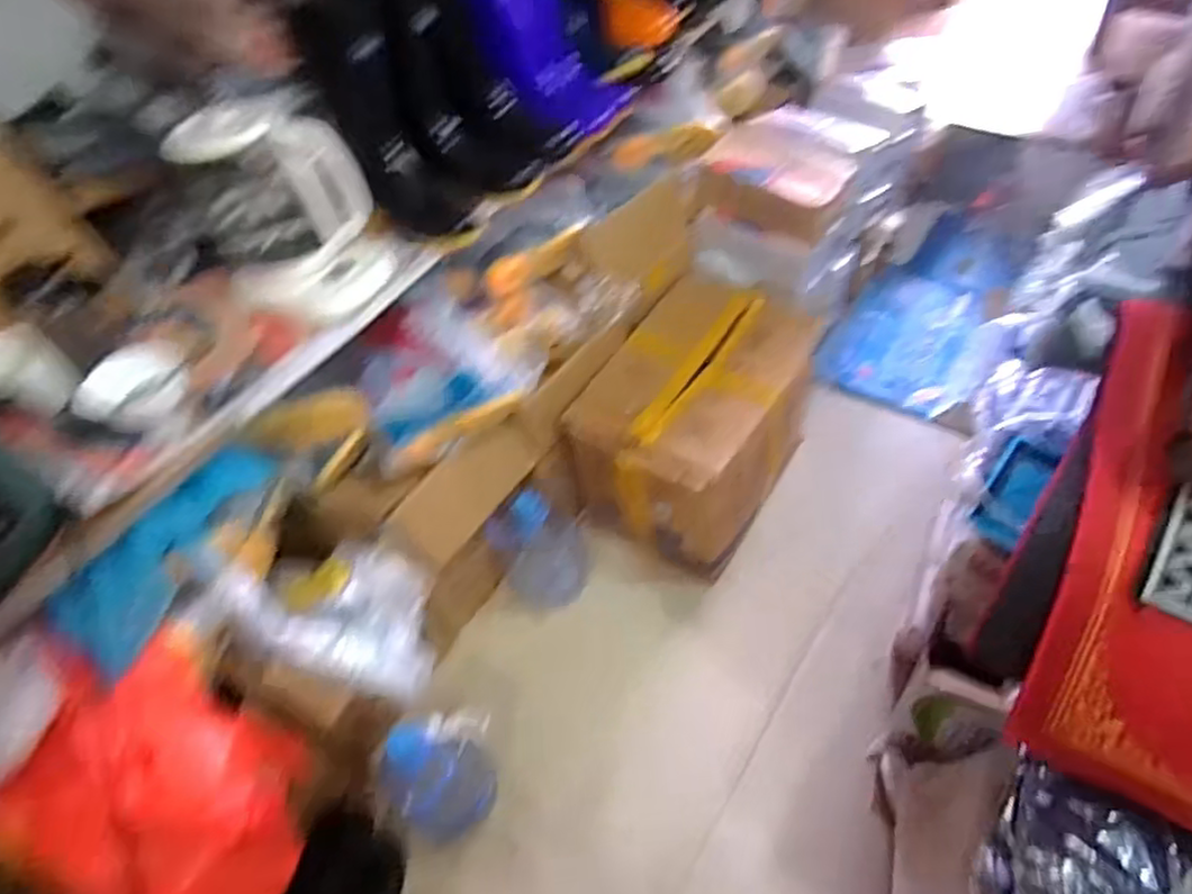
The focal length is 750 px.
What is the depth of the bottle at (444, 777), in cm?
122.4
